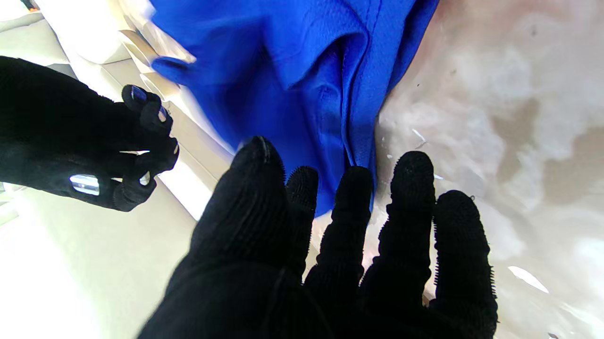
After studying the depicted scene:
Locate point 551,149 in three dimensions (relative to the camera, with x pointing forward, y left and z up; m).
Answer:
(0.093, -0.091, 0.009)

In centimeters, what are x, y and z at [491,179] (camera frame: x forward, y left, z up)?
(11.9, -8.6, -0.3)

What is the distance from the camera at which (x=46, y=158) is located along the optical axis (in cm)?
16.5

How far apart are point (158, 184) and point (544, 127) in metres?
0.595

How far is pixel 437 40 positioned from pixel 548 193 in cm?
7.6

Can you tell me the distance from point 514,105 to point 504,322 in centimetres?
15.1

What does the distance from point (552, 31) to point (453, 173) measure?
0.236 feet

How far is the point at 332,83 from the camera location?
0.494 feet

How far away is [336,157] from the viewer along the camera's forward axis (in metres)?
0.184

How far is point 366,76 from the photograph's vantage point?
0.136m

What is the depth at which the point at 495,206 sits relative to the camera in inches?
4.90

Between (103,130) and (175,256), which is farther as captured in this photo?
(175,256)

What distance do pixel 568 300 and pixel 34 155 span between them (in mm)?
310

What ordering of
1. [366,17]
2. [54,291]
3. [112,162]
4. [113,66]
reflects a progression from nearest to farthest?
[366,17], [112,162], [54,291], [113,66]

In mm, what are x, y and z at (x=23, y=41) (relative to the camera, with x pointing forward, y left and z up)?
(669, 753, 353)

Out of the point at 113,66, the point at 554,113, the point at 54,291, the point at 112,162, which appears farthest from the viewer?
the point at 113,66

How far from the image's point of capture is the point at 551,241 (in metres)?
0.112

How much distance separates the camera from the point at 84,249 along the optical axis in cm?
44.4

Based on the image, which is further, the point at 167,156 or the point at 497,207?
the point at 167,156

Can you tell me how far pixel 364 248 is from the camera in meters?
0.270

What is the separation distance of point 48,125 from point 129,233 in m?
0.364

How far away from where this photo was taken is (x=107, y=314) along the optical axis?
40.2cm
